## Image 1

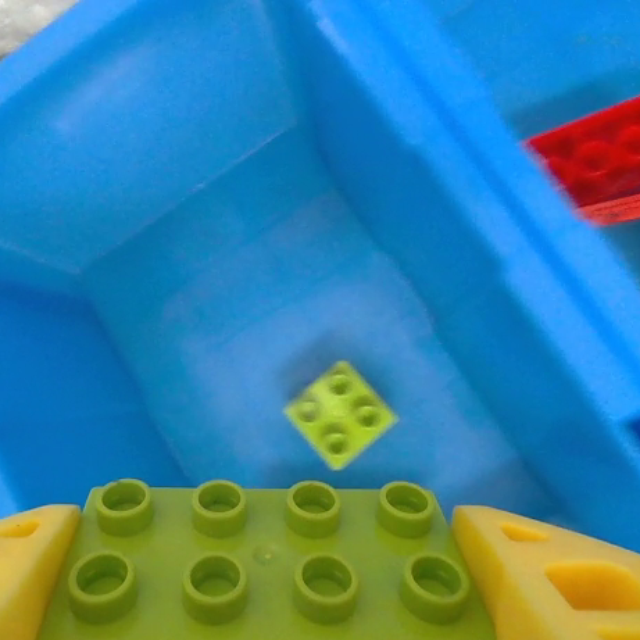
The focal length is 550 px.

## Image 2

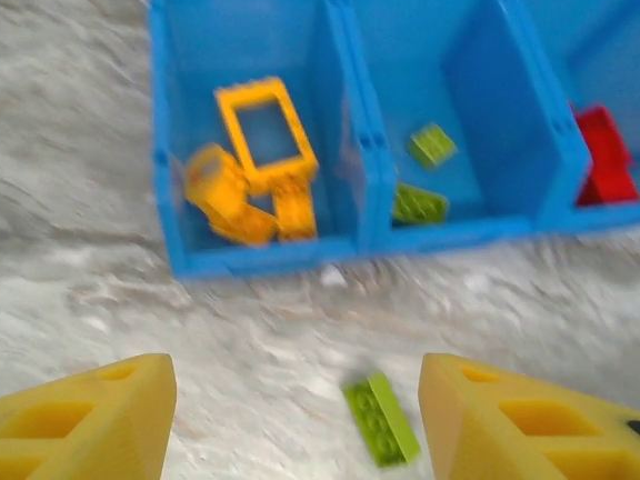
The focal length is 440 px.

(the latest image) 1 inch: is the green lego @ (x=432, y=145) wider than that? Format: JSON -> {"value": true}
